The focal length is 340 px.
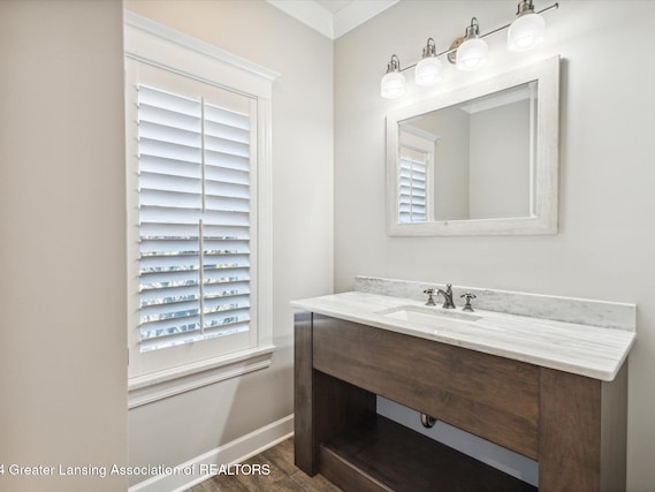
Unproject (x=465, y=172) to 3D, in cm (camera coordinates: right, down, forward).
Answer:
(71, -38, 173)

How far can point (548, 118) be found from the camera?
1.39 metres

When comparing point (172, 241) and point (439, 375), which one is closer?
point (439, 375)

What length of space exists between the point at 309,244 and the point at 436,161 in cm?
95

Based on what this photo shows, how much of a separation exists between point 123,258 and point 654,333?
1674 mm

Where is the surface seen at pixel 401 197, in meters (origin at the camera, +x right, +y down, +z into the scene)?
(0.44, -0.28, 1.99)

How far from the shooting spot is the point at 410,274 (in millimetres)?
1948

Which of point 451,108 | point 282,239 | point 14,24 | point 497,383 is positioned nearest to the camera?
point 14,24

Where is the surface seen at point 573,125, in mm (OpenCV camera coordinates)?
(1003, -491, 1347)

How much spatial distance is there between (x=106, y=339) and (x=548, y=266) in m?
1.57

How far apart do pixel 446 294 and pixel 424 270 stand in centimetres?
24

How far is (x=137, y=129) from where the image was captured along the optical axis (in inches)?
61.1

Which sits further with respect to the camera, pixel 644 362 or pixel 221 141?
pixel 221 141

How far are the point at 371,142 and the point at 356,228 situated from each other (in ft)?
1.83

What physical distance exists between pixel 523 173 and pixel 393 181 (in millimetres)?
710

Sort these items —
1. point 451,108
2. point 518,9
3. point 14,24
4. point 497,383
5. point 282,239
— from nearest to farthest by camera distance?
point 14,24 < point 497,383 < point 518,9 < point 451,108 < point 282,239

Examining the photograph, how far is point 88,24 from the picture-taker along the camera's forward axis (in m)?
0.57

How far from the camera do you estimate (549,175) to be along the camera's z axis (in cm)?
140

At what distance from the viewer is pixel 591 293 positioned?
1.32 meters

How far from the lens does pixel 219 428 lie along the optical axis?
184 centimetres

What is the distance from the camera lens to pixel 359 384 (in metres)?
1.49

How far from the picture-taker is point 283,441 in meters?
2.07

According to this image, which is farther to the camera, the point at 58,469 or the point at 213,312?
the point at 213,312
